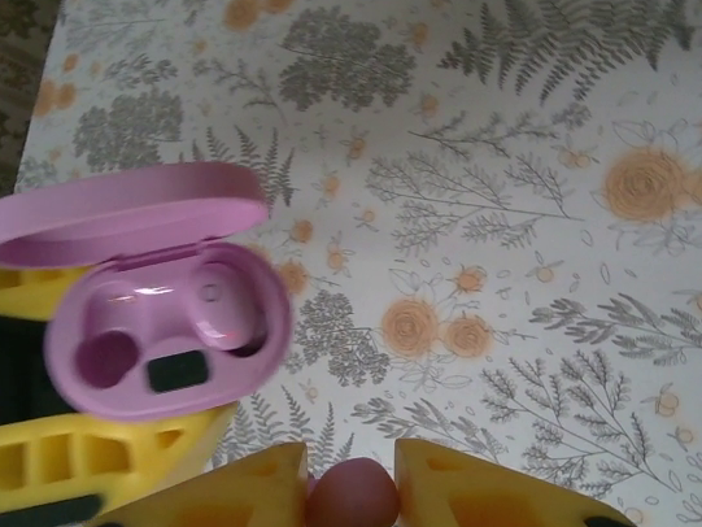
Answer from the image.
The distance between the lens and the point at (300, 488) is 8 centimetres.
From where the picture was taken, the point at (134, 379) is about 12 centimetres away.
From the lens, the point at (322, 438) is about 38 centimetres away.
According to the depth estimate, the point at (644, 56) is 32 centimetres from the camera.
